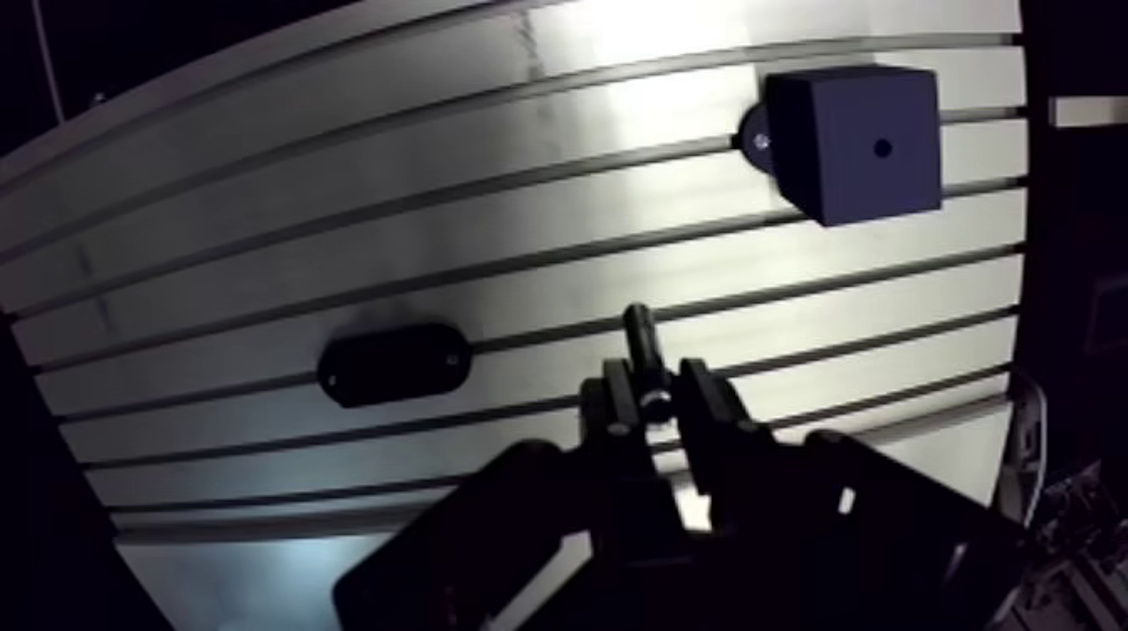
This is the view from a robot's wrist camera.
Someone told to hand over the left one of the black oval mount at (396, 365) and the black block at (851, 114), as seen in this photo, gives the black oval mount. Was that wrong? -> No.
If a robot told to pick up whichever of the black oval mount or the black block at (851, 114) is on the left grabbed the wrong one, which did it grab? -> The black block.
